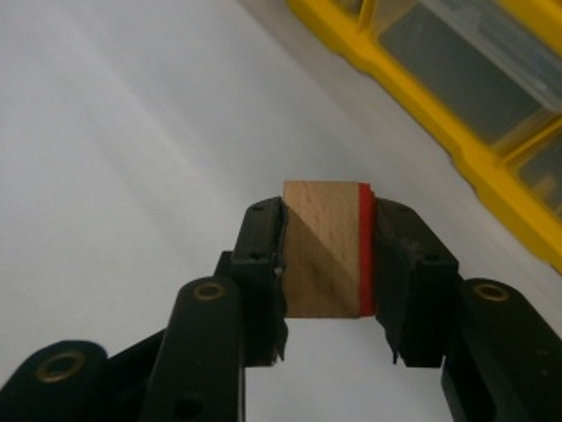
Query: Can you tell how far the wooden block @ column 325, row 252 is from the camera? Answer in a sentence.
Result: The picture puts the wooden block @ column 325, row 252 at a depth of 94 millimeters.
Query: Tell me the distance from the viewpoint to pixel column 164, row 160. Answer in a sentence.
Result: Pixel column 164, row 160 appears at a camera distance of 260 millimeters.
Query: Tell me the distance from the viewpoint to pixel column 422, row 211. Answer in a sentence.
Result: Pixel column 422, row 211 sits 246 millimeters from the camera.
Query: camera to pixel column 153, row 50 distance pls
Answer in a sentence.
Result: The camera sees pixel column 153, row 50 at a depth of 280 millimeters.
